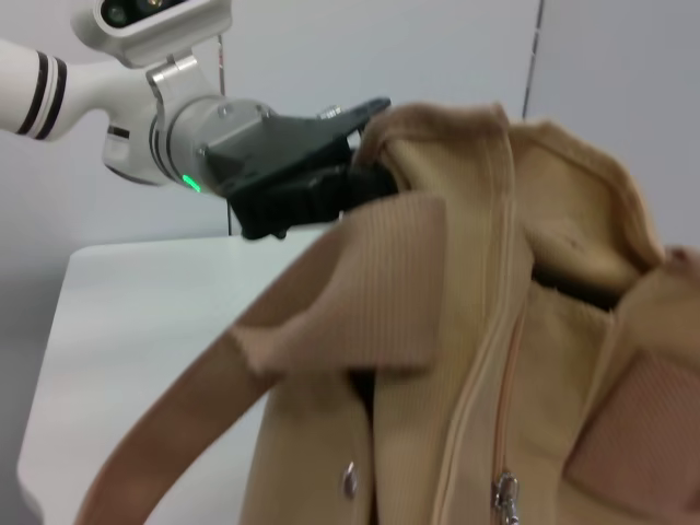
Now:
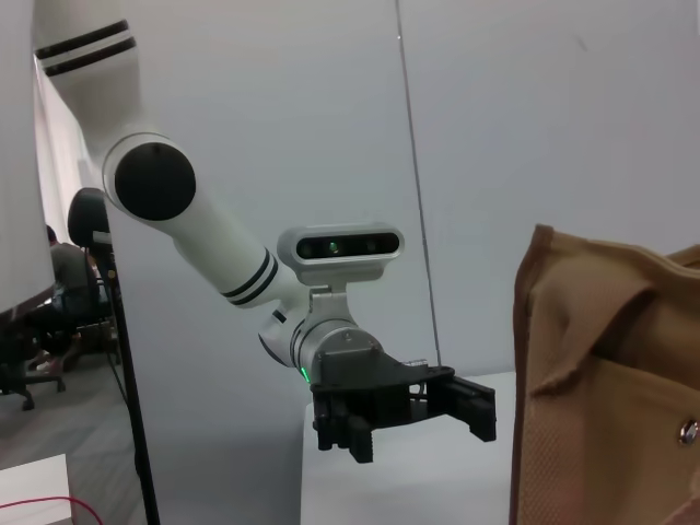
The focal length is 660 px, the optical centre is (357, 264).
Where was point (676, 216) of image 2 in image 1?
[486, 86]
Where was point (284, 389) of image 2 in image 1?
[47, 230]
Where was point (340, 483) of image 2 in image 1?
[86, 364]
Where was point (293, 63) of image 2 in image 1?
out of view
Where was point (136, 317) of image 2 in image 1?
out of view
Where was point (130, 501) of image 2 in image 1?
out of view
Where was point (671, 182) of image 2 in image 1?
[488, 49]
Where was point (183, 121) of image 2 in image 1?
out of view
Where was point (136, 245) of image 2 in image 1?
out of view
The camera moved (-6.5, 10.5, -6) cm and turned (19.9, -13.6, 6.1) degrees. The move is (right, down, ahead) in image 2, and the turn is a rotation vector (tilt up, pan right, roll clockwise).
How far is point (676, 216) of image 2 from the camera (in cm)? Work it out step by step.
In image 1: (486, 86)
Lens distortion: small
Corrected for the turn = (486, 86) rotated by (-19.9, 13.6, -6.1) degrees = (644, 294)
Shift in y = 294 - 216 = 78 px
Pixels from centre = 294 - 264 = 30 px
Depth = (focal length * move down - pixels from centre * move ahead) / shift = (660 * 10.5 - 30 * (-6)) / 78 = (6930 - (-180)) / 78 = 7110 / 78 = 91.2 cm
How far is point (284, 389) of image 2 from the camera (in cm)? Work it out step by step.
In image 1: (47, 230)
Lens distortion: small
Corrected for the turn = (47, 230) rotated by (-19.9, 13.6, -6.1) degrees = (223, 484)
Shift in y = 484 - 389 = 95 px
Pixels from centre = 484 - 264 = 220 px
Depth = (focal length * move down - pixels from centre * move ahead) / shift = (660 * 10.5 - 220 * (-6)) / 95 = (6930 - (-1320)) / 95 = 8250 / 95 = 86.8 cm
